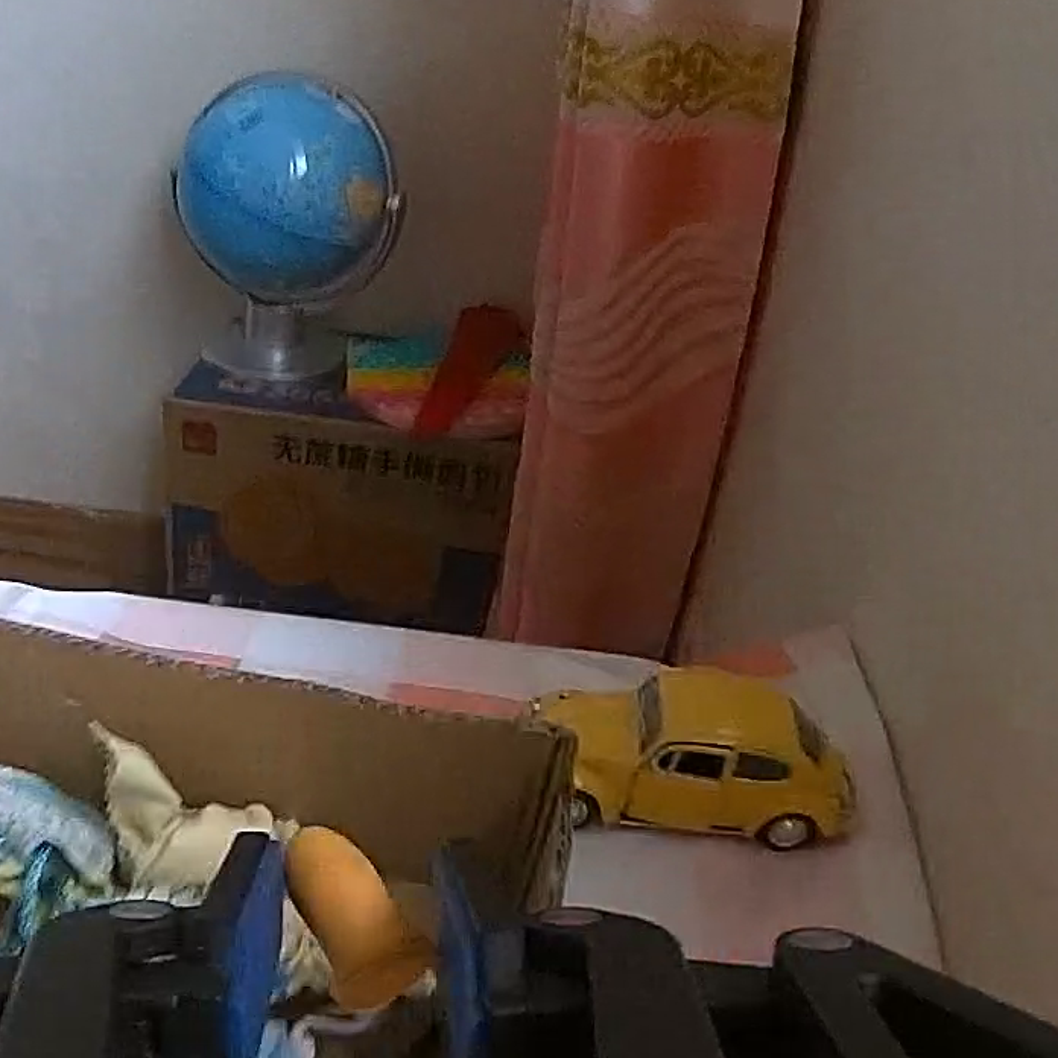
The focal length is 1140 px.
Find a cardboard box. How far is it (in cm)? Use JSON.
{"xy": [295, 503], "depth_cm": 103.6}
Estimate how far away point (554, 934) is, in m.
0.10
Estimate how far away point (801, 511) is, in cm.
57.7
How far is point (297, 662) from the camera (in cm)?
41.9
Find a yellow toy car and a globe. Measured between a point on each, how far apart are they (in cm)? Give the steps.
Yellow toy car: pixel (692, 751), depth ≈ 34.0 cm
Globe: pixel (288, 195), depth ≈ 92.4 cm
Offset in the image plane ≈ 42.8 cm
Depth offset = 92.4 − 34.0 = 58.4 cm
Total distance = √(offset in the image plane² + depth offset²) = √(42.8² + 58.4²) = 72.4 cm
